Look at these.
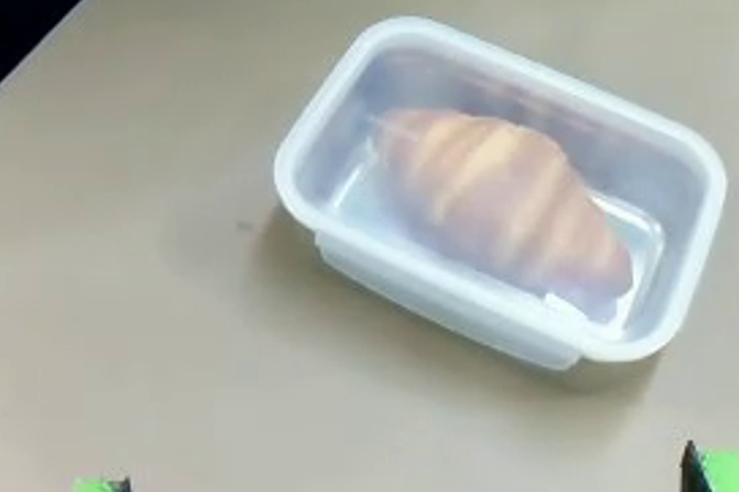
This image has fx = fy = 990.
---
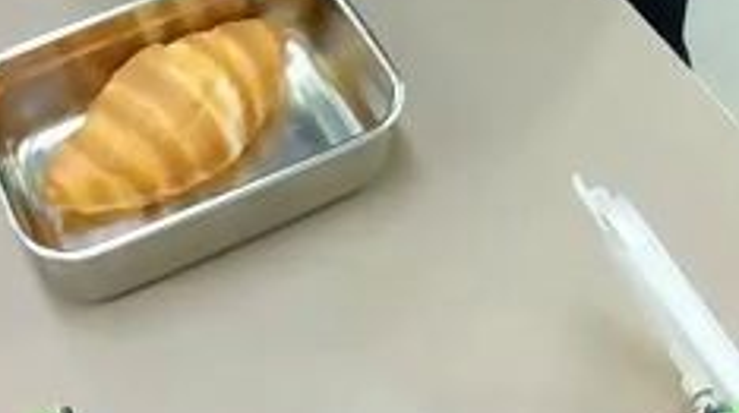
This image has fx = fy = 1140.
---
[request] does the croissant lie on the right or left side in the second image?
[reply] Left
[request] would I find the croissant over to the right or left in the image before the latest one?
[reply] Right
